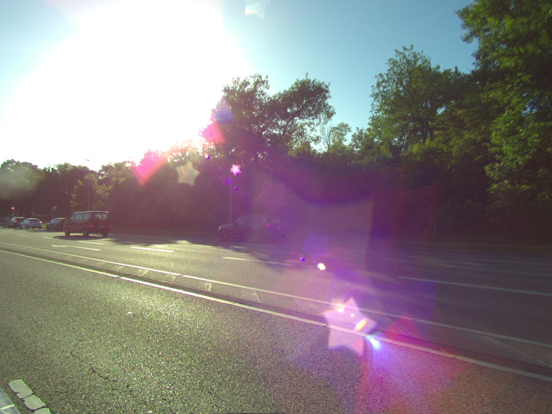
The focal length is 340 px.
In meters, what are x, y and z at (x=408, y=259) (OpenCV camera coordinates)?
(4.75, 1.83, 12.73)

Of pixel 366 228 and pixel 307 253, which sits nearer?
pixel 307 253

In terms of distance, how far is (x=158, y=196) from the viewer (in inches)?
1560

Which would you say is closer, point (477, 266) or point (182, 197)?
point (477, 266)

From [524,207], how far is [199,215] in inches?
1069

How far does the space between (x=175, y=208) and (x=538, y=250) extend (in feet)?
110

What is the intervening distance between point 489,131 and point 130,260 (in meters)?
25.9

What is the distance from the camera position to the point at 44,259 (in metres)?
11.5

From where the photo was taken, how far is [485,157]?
82.0ft

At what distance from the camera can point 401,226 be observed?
24143 mm

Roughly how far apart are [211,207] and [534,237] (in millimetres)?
25782

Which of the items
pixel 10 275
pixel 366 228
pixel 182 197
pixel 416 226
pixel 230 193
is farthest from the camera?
pixel 182 197

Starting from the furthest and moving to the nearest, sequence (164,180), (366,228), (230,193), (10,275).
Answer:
(164,180)
(230,193)
(366,228)
(10,275)

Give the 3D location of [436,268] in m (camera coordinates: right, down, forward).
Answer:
(4.50, 1.68, 10.00)

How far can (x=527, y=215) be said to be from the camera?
19.4m

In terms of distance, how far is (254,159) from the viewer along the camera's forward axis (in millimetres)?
32697

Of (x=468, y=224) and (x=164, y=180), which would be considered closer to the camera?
(x=468, y=224)

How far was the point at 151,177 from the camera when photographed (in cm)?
4785

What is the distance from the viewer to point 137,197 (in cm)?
5025

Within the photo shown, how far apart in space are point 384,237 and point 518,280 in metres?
16.4

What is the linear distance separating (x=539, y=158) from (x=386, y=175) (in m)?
8.74

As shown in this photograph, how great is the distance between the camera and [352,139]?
172ft

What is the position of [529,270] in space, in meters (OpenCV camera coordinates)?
(6.92, 1.71, 9.97)
